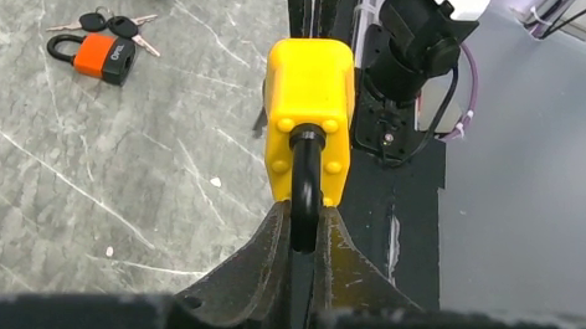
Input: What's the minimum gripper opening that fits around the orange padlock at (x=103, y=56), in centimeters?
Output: 4 cm
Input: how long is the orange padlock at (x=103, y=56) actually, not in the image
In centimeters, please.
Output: 8 cm
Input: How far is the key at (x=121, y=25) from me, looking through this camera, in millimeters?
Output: 485 mm
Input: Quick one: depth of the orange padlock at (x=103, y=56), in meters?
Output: 0.44 m
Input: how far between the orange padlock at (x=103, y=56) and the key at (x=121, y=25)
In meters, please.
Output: 0.06 m
